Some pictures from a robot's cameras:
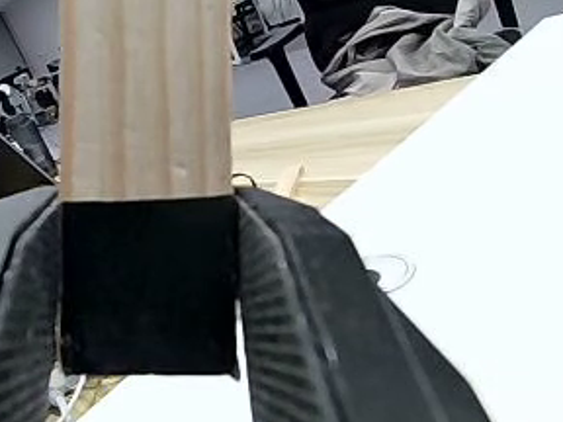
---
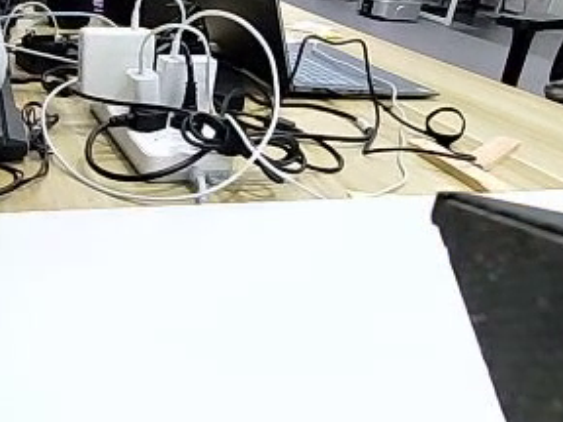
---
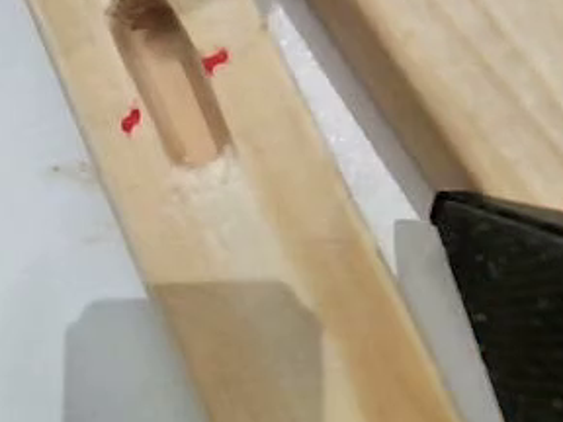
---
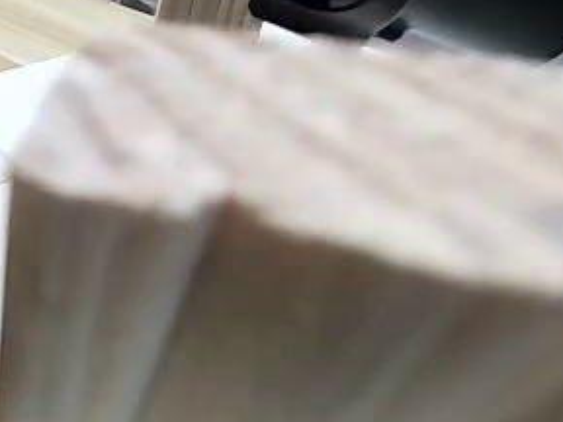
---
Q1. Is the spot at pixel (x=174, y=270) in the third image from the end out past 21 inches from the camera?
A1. no

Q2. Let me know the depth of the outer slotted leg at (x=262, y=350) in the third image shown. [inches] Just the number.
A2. 4.0

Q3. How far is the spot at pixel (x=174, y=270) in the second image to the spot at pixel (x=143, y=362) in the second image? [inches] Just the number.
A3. 3.6

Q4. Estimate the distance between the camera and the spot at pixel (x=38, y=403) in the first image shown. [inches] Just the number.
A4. 2.9

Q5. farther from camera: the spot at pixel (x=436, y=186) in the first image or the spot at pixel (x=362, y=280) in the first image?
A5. spot at pixel (x=436, y=186) in the first image

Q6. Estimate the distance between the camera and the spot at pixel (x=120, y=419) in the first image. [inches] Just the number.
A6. 17.2

